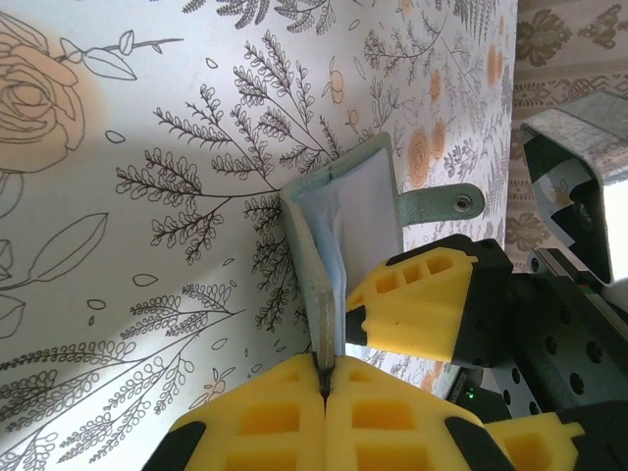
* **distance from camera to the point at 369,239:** 7.7 inches
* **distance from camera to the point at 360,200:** 7.3 inches
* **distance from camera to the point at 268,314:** 5.7 inches
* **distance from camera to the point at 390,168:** 8.3 inches
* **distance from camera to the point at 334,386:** 2.9 inches
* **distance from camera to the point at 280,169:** 5.6 inches
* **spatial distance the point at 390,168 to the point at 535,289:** 3.7 inches
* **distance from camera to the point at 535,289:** 6.3 inches
